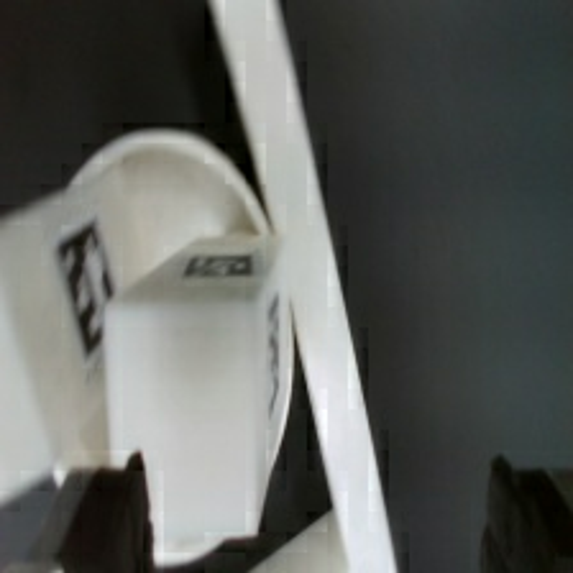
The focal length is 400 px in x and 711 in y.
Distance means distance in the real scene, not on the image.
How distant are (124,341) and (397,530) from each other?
173 millimetres

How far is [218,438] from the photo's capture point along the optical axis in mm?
101

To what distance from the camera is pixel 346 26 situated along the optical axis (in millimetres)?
184

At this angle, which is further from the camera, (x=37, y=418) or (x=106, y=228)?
(x=106, y=228)

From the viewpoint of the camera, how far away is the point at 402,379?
0.21 meters

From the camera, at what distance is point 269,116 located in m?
0.15

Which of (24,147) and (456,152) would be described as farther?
(456,152)

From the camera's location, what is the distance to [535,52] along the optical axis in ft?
0.66

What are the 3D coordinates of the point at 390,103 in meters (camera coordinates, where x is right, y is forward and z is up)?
(0.047, 0.191, 0.047)

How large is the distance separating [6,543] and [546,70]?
0.950 ft

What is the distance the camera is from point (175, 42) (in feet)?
0.57

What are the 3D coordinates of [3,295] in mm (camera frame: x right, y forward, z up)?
(-66, 93, -2)

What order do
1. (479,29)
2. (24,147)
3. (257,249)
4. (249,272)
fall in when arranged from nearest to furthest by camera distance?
(249,272)
(257,249)
(24,147)
(479,29)

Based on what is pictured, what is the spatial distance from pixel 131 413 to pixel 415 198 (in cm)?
14.8

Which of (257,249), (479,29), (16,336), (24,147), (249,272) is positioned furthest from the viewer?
(479,29)

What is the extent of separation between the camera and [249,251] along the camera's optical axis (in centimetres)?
14.1

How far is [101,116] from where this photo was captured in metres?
0.17

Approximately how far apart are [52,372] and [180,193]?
79 millimetres

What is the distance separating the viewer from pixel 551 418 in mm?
227

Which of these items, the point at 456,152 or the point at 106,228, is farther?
the point at 456,152

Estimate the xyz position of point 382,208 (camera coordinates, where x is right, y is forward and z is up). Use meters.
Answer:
(0.045, 0.197, 0.020)

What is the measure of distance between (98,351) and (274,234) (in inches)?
2.70

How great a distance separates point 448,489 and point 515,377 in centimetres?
5.0
